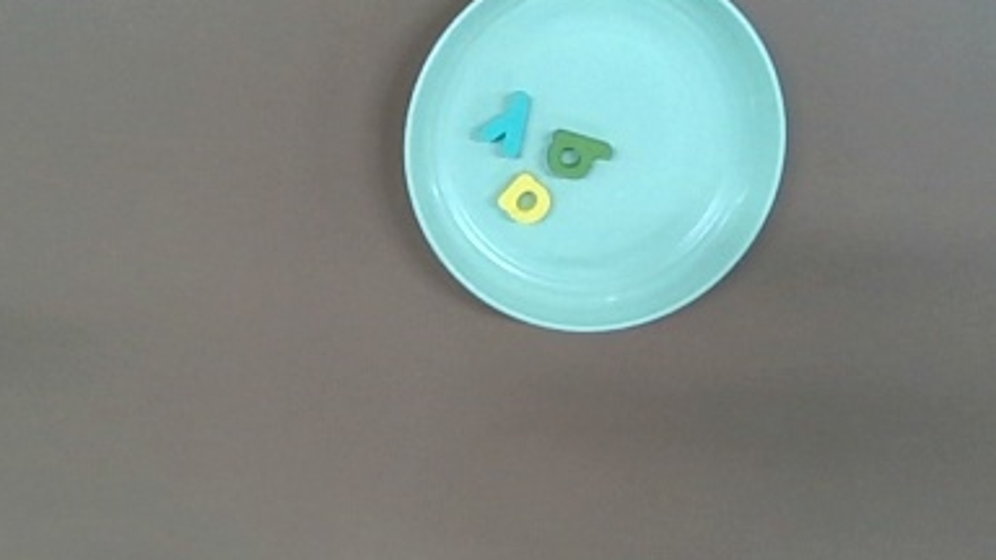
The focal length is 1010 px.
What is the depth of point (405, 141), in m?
0.517
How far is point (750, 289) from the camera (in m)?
0.573
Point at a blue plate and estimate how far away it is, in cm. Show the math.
Position in the image: (631, 63)
Edges: (405, 142), (784, 142)
Size in the image = 784 - 405 = 379 px
Actual size ≈ 19.7 cm
Distance from the camera = focal length · actual size / size in the image = 1010 · 19.7 / 379 = 52.5 cm
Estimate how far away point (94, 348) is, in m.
0.576
